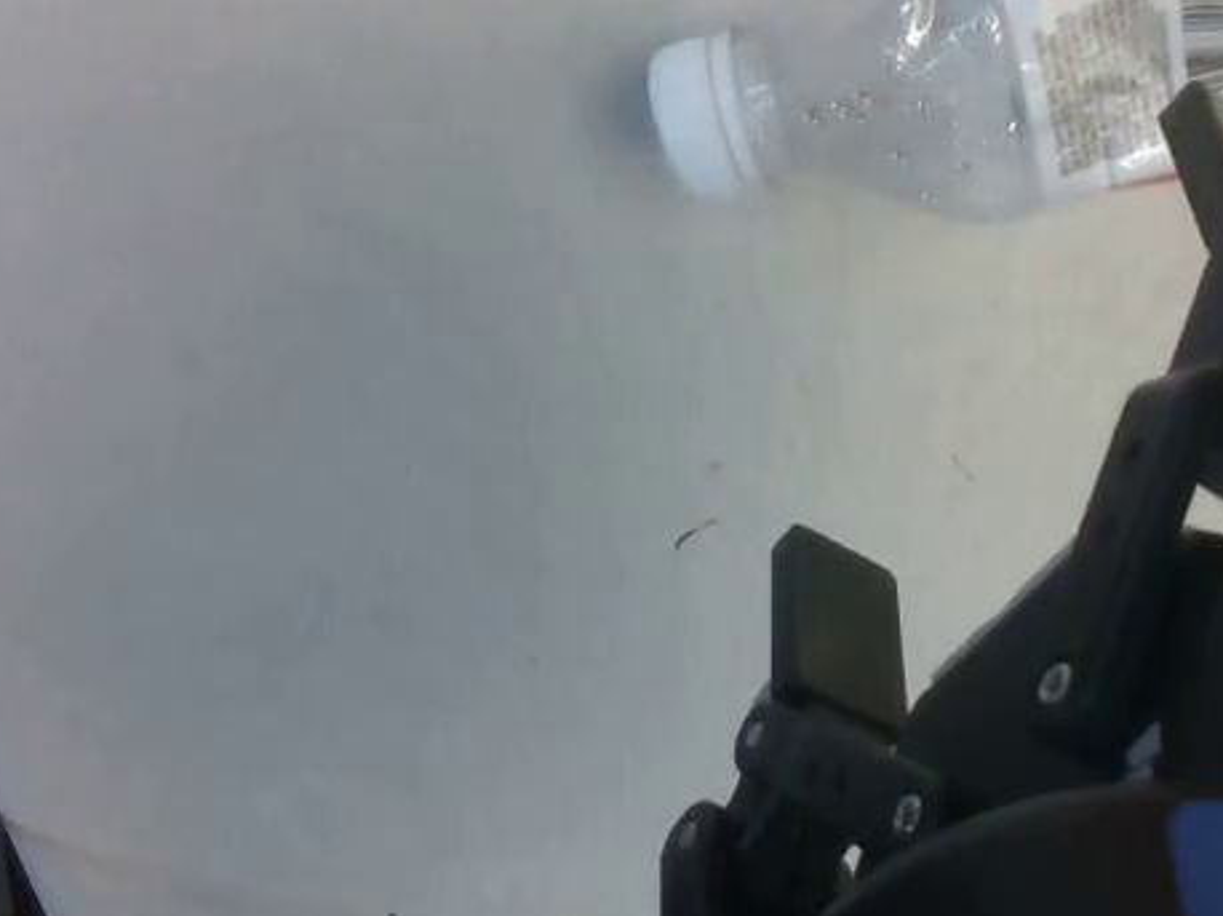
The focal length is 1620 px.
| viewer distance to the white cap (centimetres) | 33 |
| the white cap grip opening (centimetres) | 2 |
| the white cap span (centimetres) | 3 |
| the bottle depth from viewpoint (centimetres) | 30 |
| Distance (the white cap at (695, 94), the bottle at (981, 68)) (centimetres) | 6 |
